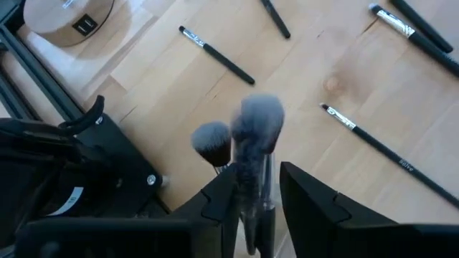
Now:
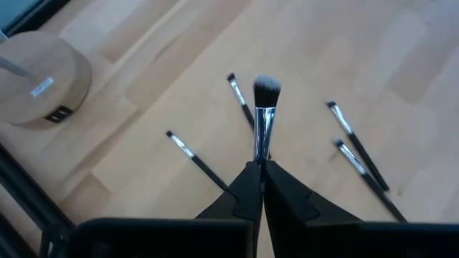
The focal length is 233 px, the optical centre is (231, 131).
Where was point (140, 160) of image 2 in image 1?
[154, 58]
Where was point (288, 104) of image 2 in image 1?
out of view
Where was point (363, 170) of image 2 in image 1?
[410, 33]
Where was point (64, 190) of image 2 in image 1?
[88, 92]
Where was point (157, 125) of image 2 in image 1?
[171, 25]
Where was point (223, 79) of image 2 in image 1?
out of view
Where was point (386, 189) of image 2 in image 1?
[449, 50]
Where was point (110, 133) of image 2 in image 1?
[128, 39]
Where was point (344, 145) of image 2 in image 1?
[384, 11]
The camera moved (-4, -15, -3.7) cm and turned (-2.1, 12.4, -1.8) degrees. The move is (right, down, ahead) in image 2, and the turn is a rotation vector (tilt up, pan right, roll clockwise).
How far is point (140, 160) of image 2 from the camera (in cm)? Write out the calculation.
Same point in image 1: (154, 58)
Lens distortion: small
With the camera's turn undone = (154, 58) rotated by (2.1, -12.4, 1.8) degrees = (94, 37)
Shift in y = 37 − 160 = -123 px
Pixels from centre = 37 − 131 = -94 px
Depth = (focal length × move down − pixels from centre × move ahead) ÷ shift = (233 × (-15) − (-94) × (-3.7)) ÷ (-123) = (-3495 − 347.8) ÷ (-123) = -3842.8 ÷ (-123) = 31.2 cm
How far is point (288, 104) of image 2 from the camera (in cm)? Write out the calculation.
Same point in image 1: out of view, so can't triangulate
Estimated depth ≈ 32.1 cm
